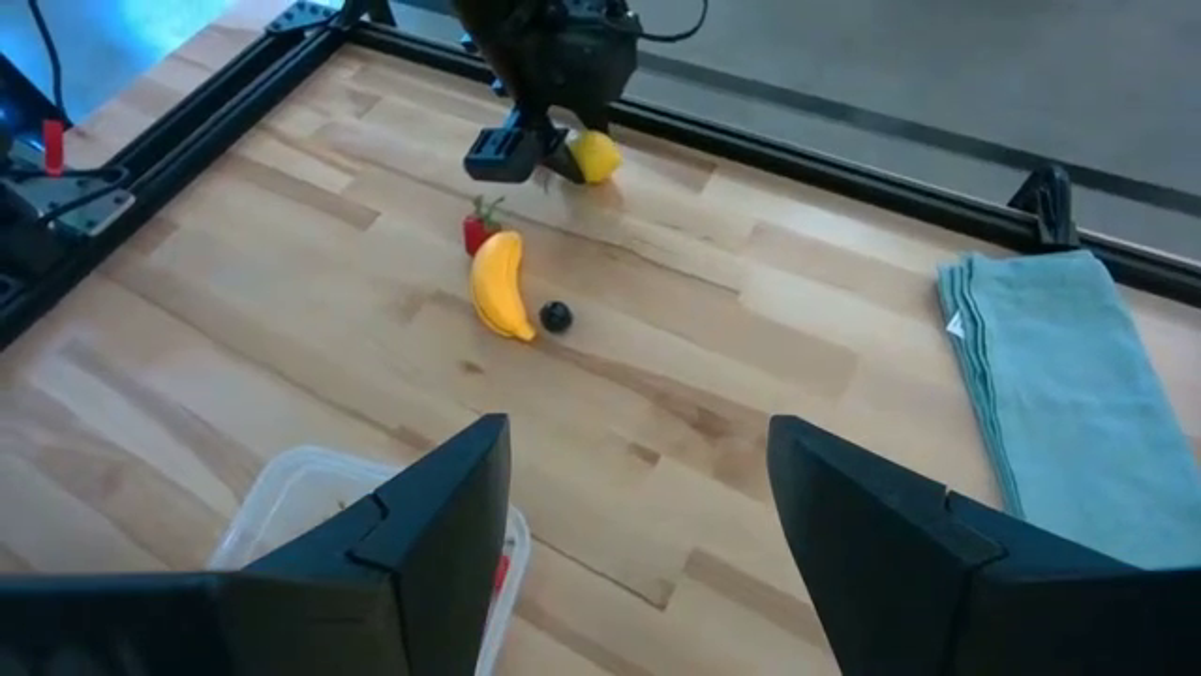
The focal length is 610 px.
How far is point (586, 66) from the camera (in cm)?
42.7
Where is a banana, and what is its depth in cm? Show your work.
Position in the image: (498, 303)
Opposite edges: (471, 293), (517, 286)
Apparent size = sqrt((517 - 471)**2 + (293 - 286)**2) = 47 px
Physical size ~ 3.5 cm
Depth = focal length * physical size / apparent size = 610 * 3.5 / 47 = 45.4 cm
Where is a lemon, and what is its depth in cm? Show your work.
Position in the image: (593, 149)
Opposite edges: (584, 132), (608, 176)
Apparent size = sqrt((608 - 584)**2 + (176 - 132)**2) = 50 px
Physical size ~ 4.2 cm
Depth = focal length * physical size / apparent size = 610 * 4.2 / 50 = 51.2 cm
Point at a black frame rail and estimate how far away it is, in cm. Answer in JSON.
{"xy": [222, 109], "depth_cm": 62.7}
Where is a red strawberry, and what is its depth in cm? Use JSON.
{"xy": [481, 226], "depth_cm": 49.2}
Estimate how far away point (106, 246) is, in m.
0.545
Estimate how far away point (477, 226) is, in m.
0.492
